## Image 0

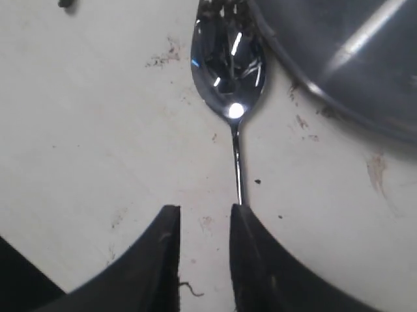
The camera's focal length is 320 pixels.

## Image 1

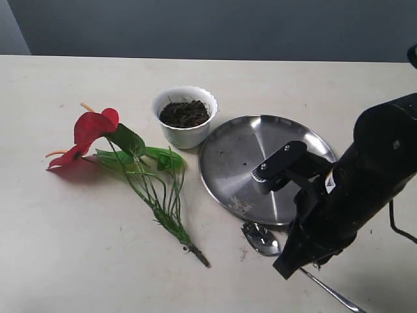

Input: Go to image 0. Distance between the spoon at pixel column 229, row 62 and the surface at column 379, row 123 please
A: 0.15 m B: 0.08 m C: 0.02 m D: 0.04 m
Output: B
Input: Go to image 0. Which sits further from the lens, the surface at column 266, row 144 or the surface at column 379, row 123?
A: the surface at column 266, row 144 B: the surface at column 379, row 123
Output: A
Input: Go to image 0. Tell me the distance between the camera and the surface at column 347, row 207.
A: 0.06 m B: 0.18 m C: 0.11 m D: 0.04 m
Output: B
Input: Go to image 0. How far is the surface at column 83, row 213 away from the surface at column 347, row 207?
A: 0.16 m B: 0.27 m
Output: A
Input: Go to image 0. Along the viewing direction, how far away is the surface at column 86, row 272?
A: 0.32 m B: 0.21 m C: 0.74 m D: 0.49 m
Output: B
